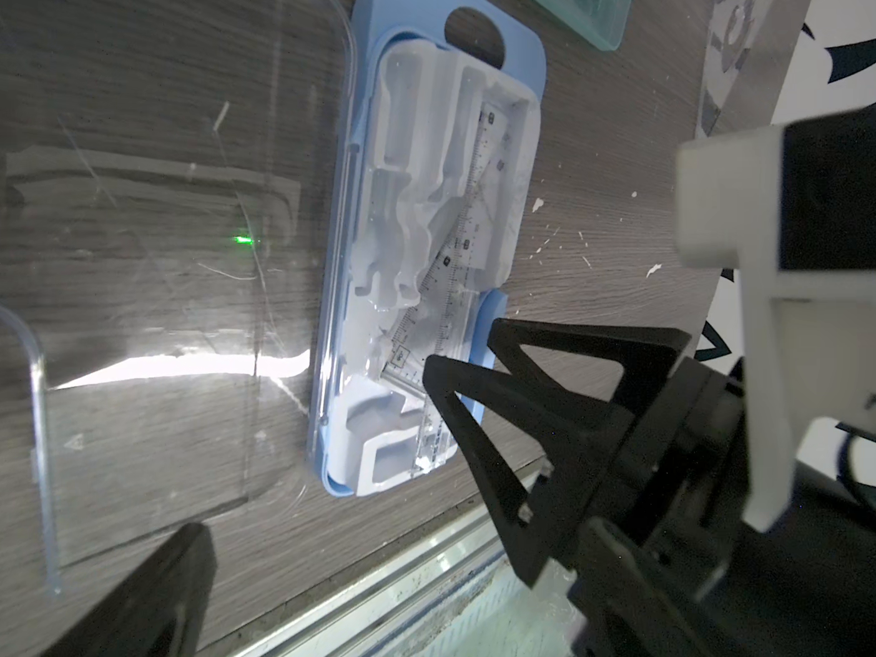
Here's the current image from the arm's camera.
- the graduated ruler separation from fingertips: 11 centimeters
